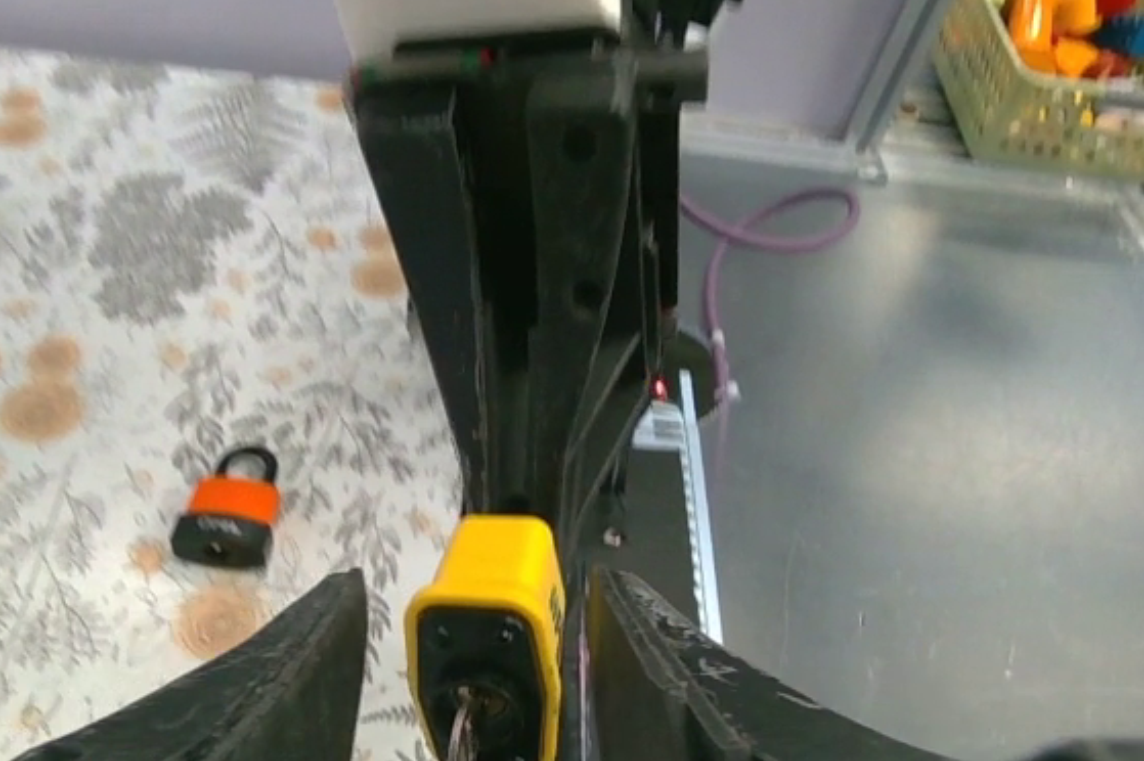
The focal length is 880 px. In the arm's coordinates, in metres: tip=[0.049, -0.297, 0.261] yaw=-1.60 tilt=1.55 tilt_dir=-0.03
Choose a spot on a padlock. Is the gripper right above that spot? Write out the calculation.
Padlock: at (222, 536)
Where the gripper would land: (464, 663)
Error right in the image ≈ -0.103 m
Error up in the image ≈ 0.162 m
Image right, in the arm's axes = (cos(yaw), sin(yaw)) = (cos(-1.60), sin(-1.60)) = (-0.029, -1.000)
Image up, in the arm's axes = (-sin(yaw), cos(yaw)) = (1.000, -0.029)
Move = error right * image right + error up * image up = -0.103 * (-0.029, -1.000) + 0.162 * (1.000, -0.029) = (0.165, 0.098) m
New position = tip + move = (0.049, -0.297) + (0.165, 0.098) = (0.214, -0.199) m
Distance to move = sqrt(0.165^2 + 0.098^2) = 0.192 m
Lined up (within 0.02 m)? 0.192 >= 0.02, so no
